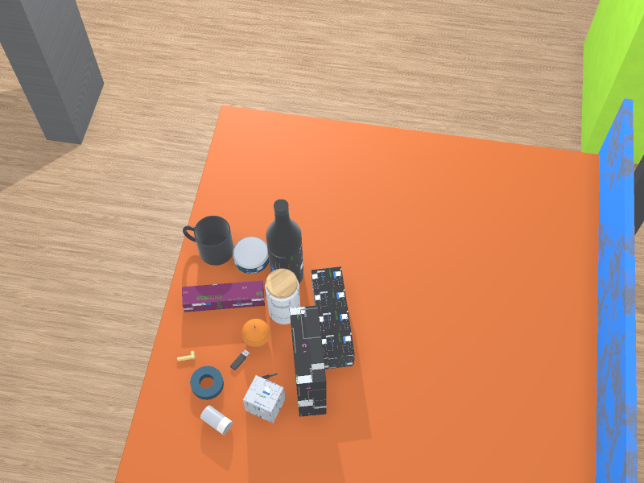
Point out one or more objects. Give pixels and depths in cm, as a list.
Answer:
- bottle (285, 241): 180.1 cm
- box (264, 398): 177.0 cm

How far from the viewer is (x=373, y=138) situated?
2184 mm

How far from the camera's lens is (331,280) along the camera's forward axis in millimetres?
1910

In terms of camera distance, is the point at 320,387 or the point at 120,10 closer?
the point at 320,387

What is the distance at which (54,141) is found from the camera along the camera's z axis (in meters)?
3.34

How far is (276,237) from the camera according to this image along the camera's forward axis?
1799 mm

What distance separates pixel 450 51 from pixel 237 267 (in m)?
1.91

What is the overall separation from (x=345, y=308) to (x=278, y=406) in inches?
10.01

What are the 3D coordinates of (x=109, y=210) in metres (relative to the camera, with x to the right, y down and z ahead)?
(-0.787, -0.115, 3.179)

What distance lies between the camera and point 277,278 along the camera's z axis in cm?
182.6

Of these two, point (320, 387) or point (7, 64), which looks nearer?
point (320, 387)

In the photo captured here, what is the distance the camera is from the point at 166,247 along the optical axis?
3.10 m

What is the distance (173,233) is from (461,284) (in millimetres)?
1443

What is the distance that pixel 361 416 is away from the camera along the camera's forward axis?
1.82 metres

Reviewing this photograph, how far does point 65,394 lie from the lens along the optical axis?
2830 millimetres

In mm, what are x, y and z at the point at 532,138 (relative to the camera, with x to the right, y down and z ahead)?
(815, -397, 3328)

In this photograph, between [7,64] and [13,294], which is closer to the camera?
[13,294]

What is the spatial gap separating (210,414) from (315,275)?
0.38 m
